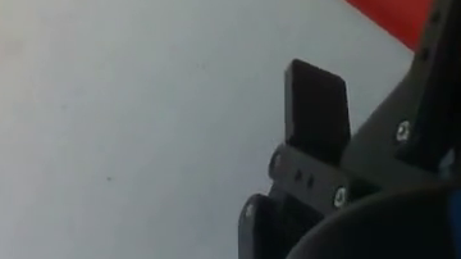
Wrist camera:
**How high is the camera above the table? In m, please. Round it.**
Approx. 0.44 metres

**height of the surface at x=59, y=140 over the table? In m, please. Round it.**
Approx. 0.00 metres

